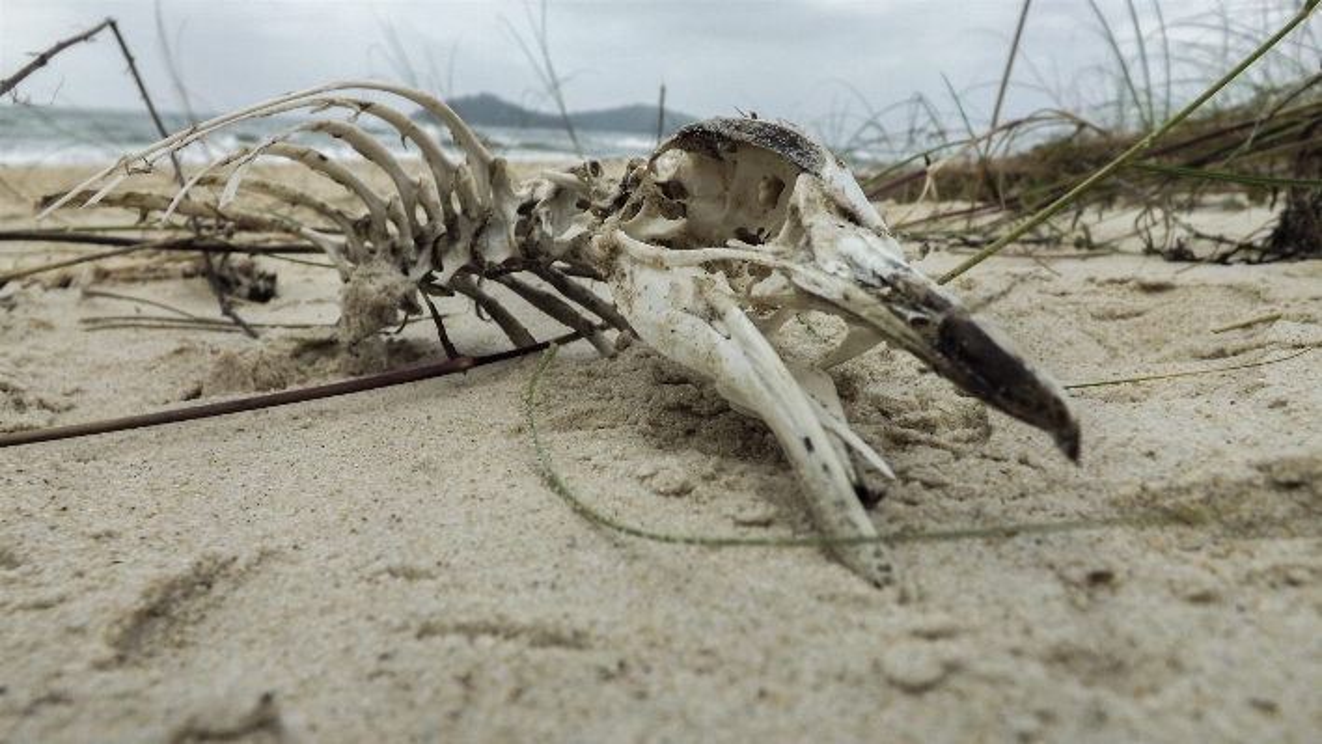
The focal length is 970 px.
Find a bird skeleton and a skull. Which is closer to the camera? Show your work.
Bird skeleton: at (653, 260), depth: about 17.6 cm
Skull: at (791, 263), depth: about 15.2 cm
Comparison: 15.2 < 17.6
Answer: skull
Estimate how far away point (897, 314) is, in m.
0.139
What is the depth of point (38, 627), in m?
0.136
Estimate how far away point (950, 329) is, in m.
0.134
